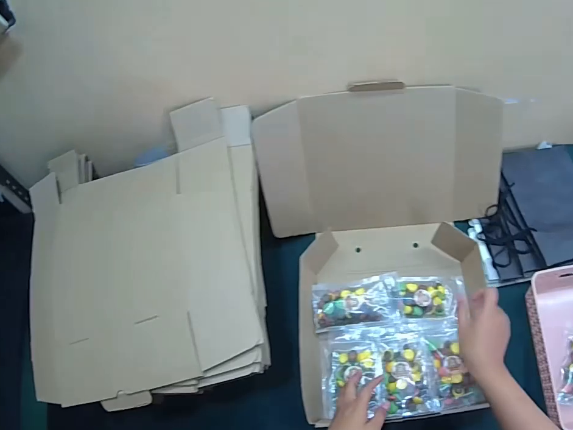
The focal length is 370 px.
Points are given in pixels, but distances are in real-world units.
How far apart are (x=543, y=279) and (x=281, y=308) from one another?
537mm

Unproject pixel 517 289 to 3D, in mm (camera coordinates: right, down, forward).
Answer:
(464, 154, 643)

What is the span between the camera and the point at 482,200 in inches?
27.47

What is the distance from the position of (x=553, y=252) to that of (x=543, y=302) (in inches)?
4.64

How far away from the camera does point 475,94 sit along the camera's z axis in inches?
24.48

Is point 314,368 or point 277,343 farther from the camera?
point 277,343

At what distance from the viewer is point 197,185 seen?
2.086 feet

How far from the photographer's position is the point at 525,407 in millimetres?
357

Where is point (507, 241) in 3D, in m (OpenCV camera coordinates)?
(0.452, 0.054, 0.672)

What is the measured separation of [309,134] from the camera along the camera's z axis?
0.71 metres

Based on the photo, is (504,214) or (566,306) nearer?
(566,306)

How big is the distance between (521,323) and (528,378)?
4.71 inches

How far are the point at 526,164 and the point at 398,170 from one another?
340 mm

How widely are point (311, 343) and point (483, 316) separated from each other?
311mm

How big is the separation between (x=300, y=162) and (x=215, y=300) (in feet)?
1.10

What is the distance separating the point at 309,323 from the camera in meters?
0.66

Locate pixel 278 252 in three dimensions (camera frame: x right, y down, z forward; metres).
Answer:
(-0.017, 0.077, 0.786)

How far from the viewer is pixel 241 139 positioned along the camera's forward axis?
0.67 m

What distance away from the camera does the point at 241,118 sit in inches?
26.73

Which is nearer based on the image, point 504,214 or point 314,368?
point 314,368

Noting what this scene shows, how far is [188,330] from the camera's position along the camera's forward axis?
499mm
